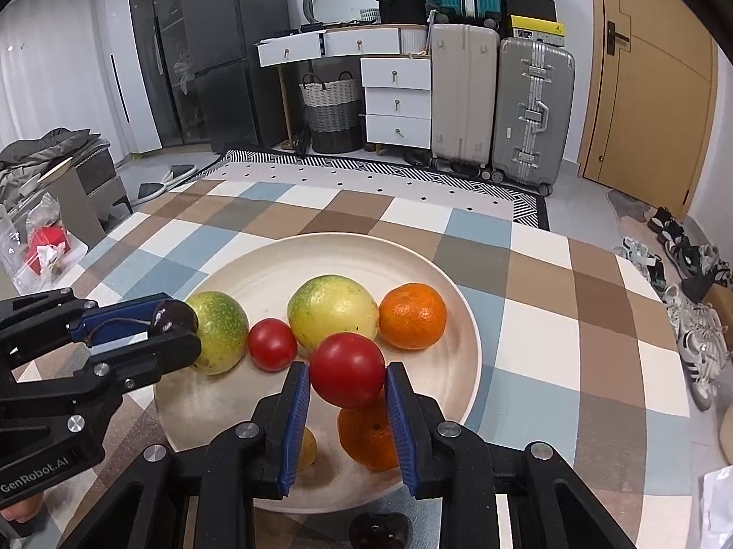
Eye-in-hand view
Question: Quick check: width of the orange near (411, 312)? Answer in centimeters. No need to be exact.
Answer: 4 cm.

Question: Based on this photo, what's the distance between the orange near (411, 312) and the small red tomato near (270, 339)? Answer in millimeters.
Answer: 79 mm.

